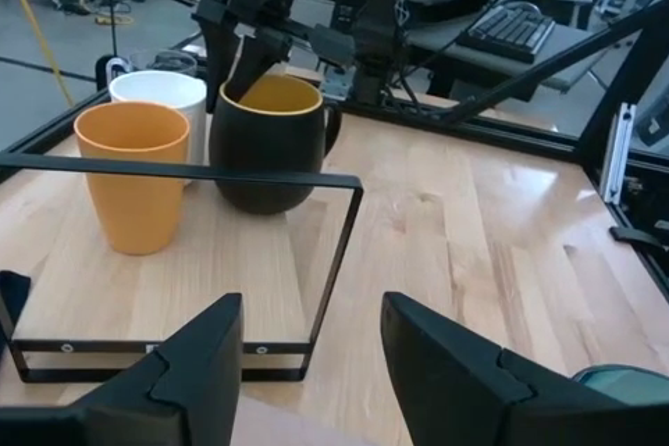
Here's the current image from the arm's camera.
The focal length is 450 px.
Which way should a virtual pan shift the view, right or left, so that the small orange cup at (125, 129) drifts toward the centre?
left
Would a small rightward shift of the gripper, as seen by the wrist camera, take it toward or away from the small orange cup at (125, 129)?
away from
